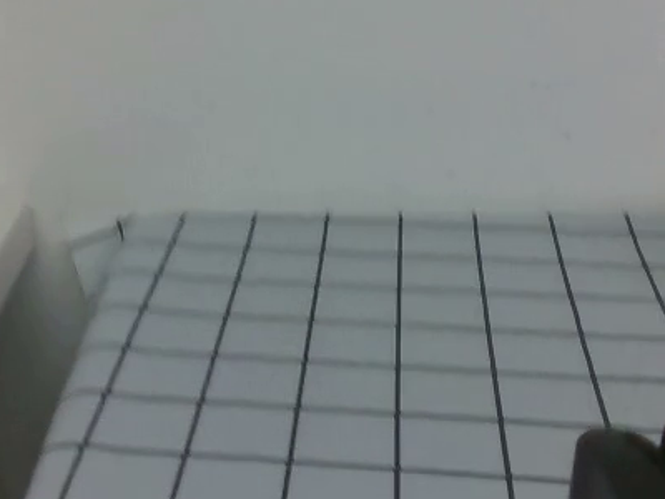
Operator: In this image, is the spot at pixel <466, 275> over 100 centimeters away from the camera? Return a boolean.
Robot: False
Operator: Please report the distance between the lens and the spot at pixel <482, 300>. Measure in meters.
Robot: 0.574 meters
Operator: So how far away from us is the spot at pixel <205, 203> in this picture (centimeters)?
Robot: 66.6 centimeters
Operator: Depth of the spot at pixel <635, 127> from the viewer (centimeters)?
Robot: 64.3 centimeters
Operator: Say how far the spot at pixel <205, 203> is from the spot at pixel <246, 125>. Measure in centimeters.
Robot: 6.3 centimeters
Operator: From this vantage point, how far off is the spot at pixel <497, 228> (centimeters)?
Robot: 65.7 centimeters
